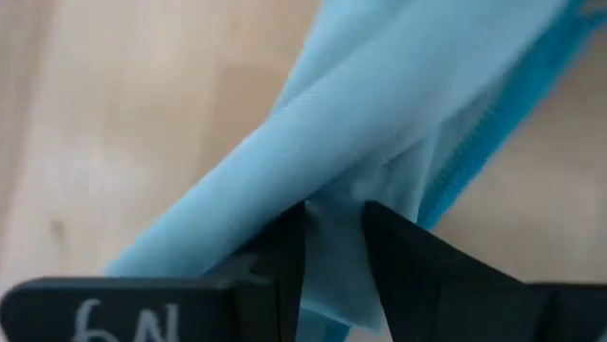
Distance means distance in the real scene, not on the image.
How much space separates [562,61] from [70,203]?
202 mm

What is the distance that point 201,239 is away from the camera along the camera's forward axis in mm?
84

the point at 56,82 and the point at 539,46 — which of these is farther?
the point at 56,82

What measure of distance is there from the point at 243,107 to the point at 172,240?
0.203 ft

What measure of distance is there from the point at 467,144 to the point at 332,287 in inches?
2.65

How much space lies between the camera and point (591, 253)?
100mm

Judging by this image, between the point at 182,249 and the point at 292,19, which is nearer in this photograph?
the point at 182,249

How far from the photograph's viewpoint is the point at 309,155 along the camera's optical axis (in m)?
0.09

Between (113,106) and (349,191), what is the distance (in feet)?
0.37

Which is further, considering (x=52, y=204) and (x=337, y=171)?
(x=52, y=204)

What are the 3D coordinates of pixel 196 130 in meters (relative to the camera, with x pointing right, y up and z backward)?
(-0.045, 0.017, -0.130)

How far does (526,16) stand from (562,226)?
0.227ft

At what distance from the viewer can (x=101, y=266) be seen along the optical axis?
13.4 cm

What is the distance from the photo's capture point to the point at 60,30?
149mm

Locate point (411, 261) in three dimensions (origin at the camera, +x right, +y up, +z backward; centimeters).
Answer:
(2.4, -2.0, -7.0)

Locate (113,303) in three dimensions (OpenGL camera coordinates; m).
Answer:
(-0.021, -0.015, -0.034)

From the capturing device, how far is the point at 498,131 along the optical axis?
0.10 metres

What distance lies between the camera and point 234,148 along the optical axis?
0.13m

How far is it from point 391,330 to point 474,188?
0.06 meters

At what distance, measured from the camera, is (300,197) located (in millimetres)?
93

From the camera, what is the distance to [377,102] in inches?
3.73
